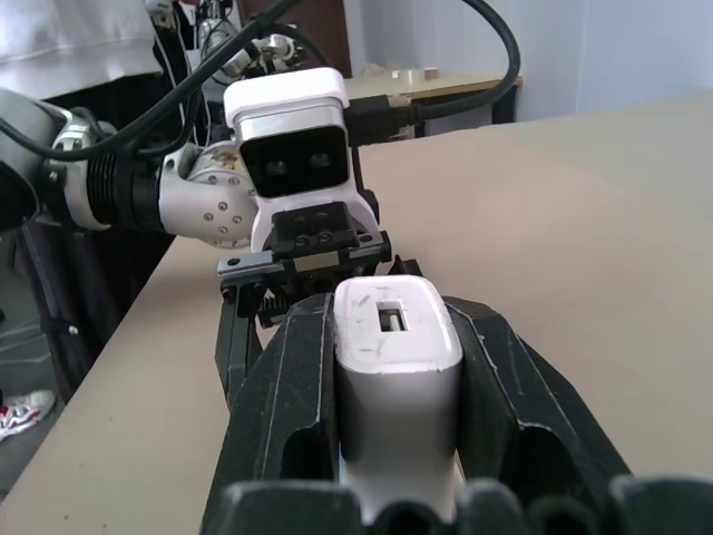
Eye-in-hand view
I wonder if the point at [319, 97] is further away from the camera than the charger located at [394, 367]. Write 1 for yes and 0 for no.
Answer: 1
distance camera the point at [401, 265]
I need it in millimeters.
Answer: 194 mm
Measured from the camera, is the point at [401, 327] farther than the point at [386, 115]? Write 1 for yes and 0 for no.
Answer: 0
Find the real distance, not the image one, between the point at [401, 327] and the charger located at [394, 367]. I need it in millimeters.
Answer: 14 mm
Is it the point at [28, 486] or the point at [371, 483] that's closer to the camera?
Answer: the point at [371, 483]
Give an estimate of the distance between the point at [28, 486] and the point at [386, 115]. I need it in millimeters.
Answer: 204 mm
